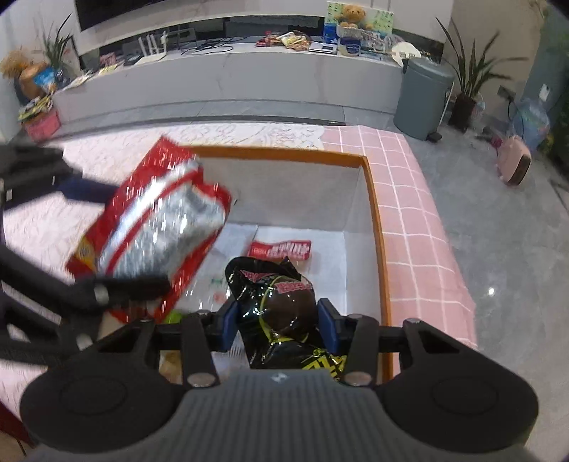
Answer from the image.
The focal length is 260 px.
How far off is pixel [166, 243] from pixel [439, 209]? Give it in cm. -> About 98.8 cm
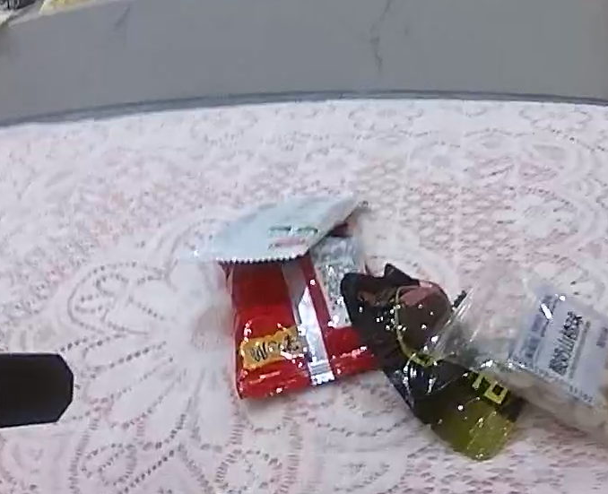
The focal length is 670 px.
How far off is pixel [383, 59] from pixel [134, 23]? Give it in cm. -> About 61.9 cm
